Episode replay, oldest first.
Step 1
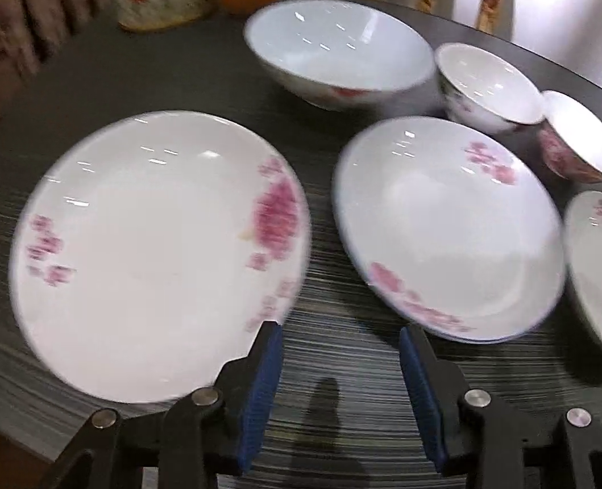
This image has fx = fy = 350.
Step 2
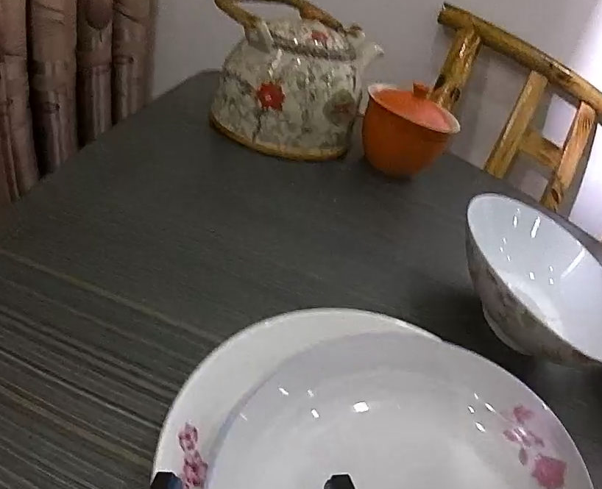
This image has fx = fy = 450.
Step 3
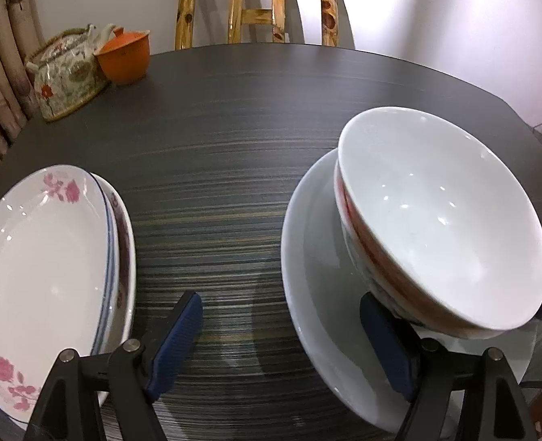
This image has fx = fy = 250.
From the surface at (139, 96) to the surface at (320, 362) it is 34.0 centimeters.
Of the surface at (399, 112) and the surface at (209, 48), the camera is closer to the surface at (399, 112).
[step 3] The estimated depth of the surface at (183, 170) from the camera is 18.7 centimeters.
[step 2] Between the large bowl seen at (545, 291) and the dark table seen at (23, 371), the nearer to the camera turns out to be the dark table.
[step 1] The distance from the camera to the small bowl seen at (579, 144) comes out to 26.9 centimeters.
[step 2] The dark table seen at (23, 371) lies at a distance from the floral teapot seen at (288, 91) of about 28.7 centimeters.
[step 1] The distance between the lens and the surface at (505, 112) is 27.1 centimeters.
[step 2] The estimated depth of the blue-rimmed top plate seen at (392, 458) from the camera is 18.9 centimeters.
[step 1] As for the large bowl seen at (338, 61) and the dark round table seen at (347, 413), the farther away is the large bowl.
